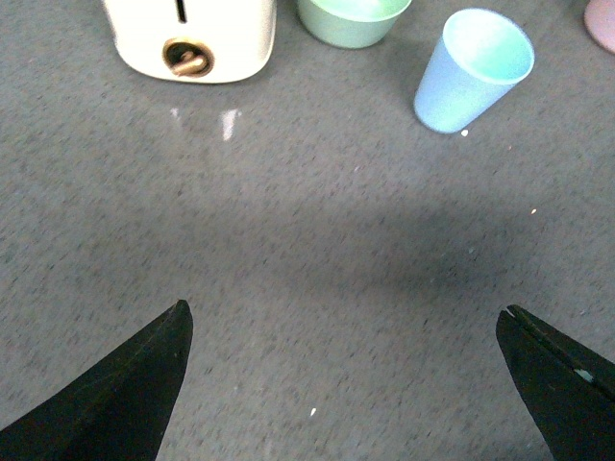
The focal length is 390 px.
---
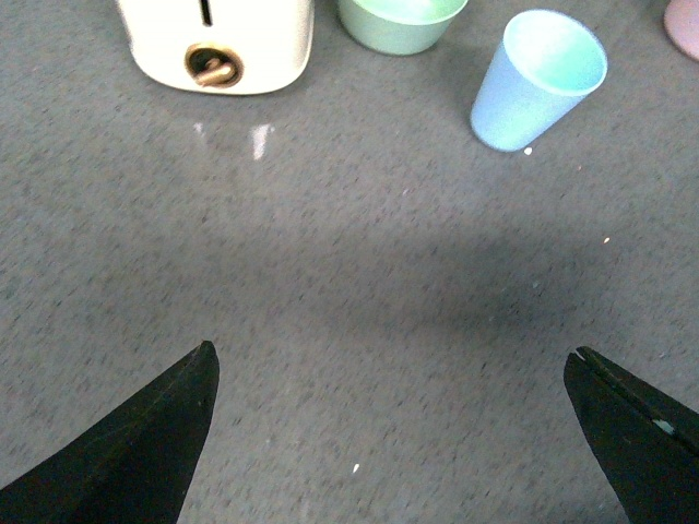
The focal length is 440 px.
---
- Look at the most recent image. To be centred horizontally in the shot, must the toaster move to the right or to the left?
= right
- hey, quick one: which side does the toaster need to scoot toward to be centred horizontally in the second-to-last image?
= right
